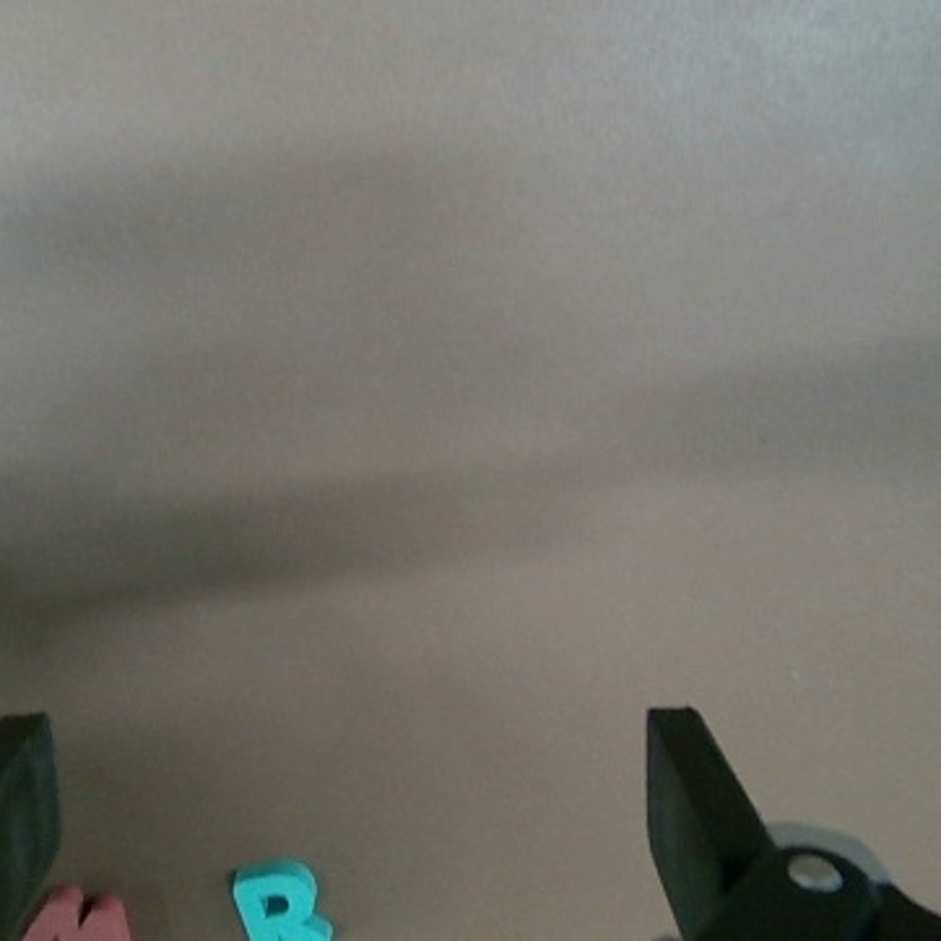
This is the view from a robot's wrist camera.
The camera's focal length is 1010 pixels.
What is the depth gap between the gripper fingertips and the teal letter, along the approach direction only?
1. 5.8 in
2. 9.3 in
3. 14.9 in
1. 5.8 in
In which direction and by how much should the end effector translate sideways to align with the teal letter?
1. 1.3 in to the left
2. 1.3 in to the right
1. 1.3 in to the left
